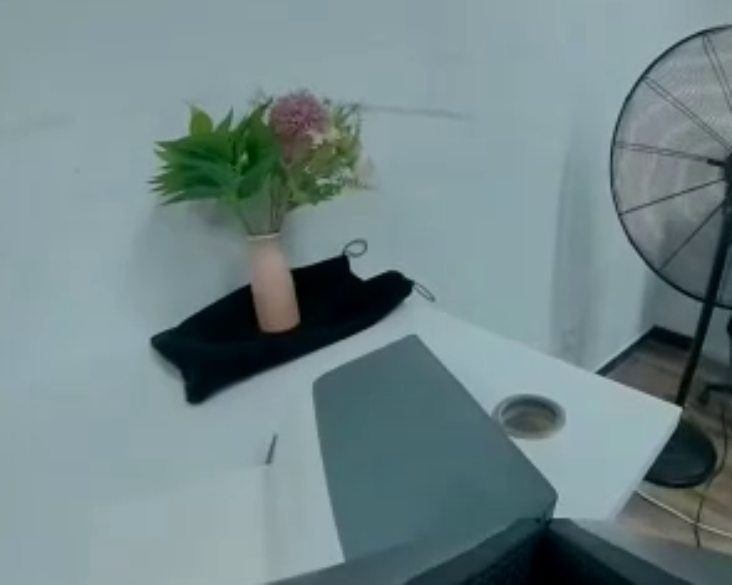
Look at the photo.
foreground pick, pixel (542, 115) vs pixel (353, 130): pixel (353, 130)
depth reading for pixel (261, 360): 452 mm
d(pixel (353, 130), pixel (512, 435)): 412 mm
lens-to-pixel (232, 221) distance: 599 mm
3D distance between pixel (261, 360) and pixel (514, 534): 402 mm
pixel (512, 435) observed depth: 277 mm
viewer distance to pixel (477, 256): 864 mm
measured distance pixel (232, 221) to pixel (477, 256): 527 mm
